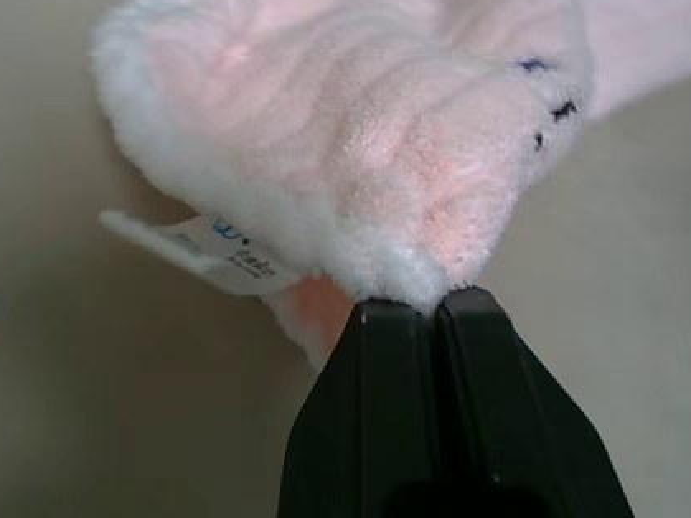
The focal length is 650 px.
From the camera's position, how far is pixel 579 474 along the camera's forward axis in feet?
0.20

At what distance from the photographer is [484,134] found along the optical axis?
4.31 inches

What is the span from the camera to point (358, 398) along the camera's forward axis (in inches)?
2.65

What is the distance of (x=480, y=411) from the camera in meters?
0.07

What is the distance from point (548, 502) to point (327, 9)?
0.522ft

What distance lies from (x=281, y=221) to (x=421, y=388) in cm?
4.5

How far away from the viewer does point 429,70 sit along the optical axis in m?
0.13

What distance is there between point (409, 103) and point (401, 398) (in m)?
0.07

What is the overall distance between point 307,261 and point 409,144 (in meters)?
0.03

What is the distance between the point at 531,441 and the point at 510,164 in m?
0.06

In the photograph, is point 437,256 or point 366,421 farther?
point 437,256

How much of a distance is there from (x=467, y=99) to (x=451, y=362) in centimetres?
6.2

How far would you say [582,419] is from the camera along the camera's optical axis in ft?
0.22

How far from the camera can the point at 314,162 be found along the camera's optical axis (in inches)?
4.50

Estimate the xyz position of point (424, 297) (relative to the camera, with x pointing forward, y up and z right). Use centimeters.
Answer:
(8.4, -0.5, 1.0)

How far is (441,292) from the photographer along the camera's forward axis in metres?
0.08

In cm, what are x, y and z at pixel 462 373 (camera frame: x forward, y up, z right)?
(7.1, -1.2, 1.3)

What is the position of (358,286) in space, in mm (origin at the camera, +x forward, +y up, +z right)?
(86, -4, 2)

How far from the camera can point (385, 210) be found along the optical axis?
0.10 m
